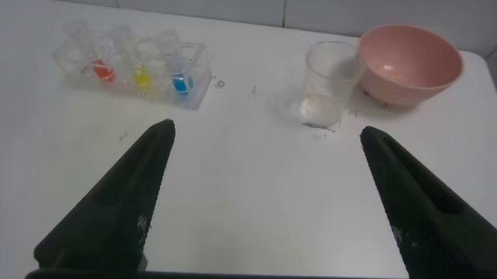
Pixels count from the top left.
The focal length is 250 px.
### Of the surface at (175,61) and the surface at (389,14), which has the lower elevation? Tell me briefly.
It's the surface at (389,14).

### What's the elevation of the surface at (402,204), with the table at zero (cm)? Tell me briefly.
It's 24.2 centimetres up.

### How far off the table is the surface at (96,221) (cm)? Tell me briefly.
It's 26.1 centimetres up.

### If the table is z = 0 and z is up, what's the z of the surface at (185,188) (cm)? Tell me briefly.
It's 0.0 centimetres up.

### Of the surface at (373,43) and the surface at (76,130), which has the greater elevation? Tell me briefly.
It's the surface at (373,43).

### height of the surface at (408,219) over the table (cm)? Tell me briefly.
It's 24.2 centimetres up.

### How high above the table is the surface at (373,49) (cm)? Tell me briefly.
It's 4.2 centimetres up.

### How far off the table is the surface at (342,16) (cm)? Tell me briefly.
It's 3.9 centimetres up.

